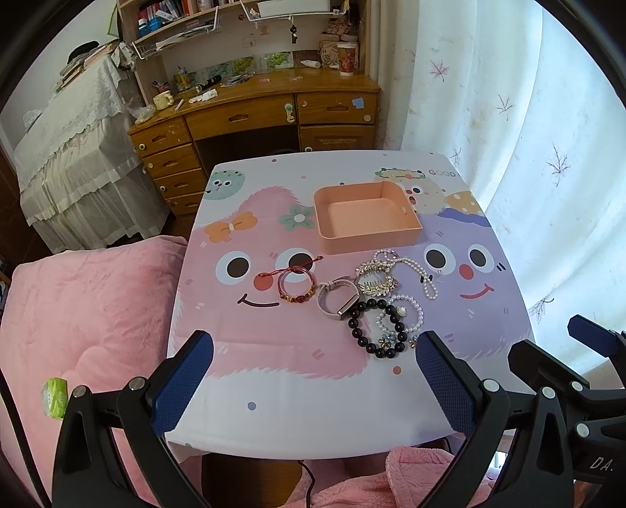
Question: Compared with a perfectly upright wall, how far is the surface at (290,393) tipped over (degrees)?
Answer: 90

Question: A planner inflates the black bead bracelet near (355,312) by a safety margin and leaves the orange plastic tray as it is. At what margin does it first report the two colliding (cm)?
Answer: 9.3

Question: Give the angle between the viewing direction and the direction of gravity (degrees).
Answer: 34

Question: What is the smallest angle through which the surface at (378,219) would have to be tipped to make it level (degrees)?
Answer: 1

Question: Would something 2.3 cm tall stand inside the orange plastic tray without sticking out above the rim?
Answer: Yep

